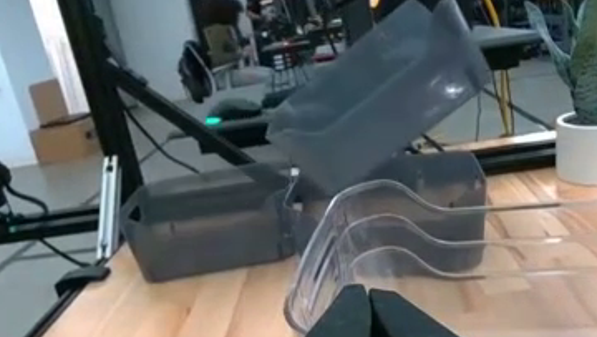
<question>How far off is the spot at (98, 211) from whoever took this picture?</question>
<answer>Approximately 0.83 m.</answer>
<question>How far does the camera sit from the spot at (571, 224)?</question>
<answer>Approximately 0.57 m.</answer>
<question>please estimate depth for the spot at (254, 123)</question>
<answer>Approximately 1.07 m.</answer>
<question>What's the additional depth of the spot at (488, 246) compared with the spot at (339, 324)?</question>
<answer>Approximately 0.47 m.</answer>
<question>Is the spot at (161, 168) located more distant from the camera compared to the spot at (171, 10)? Write 1 for yes and 0 for no.</question>
<answer>0</answer>
